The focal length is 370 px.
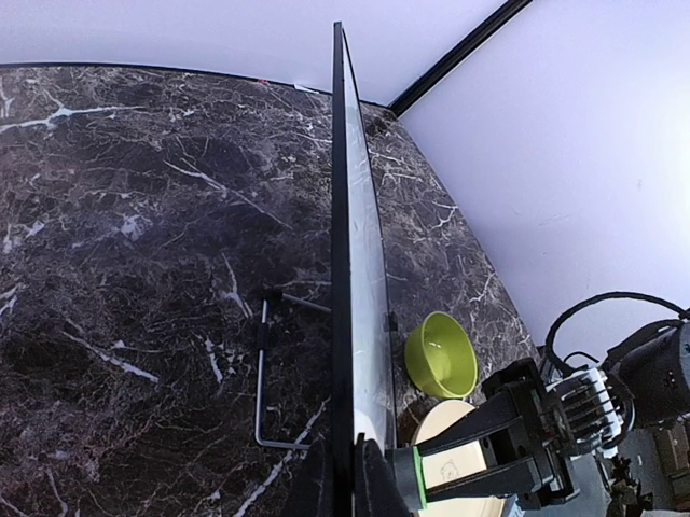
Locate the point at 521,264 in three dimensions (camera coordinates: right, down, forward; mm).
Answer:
(448, 10, 816)

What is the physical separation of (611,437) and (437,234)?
583 millimetres

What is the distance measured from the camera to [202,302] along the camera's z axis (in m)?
0.318

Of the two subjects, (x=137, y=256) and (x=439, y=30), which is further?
(x=439, y=30)

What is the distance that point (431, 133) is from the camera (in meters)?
0.907

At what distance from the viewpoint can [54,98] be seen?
29.6 cm

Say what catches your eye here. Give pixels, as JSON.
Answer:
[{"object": "metal wire stand", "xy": [260, 377]}]

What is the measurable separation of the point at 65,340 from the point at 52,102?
0.859 ft

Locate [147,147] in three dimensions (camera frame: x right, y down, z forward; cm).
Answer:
(-20.5, -12.3, 35.5)

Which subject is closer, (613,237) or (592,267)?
(613,237)

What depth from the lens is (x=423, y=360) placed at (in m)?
0.400

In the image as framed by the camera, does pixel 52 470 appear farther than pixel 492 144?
No

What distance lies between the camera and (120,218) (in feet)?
0.981

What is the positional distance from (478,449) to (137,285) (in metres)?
0.464

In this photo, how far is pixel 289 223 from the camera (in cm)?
43.9

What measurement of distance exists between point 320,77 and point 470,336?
1.842 ft

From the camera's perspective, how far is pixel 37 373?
0.196 metres

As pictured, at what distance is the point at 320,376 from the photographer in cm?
36.0
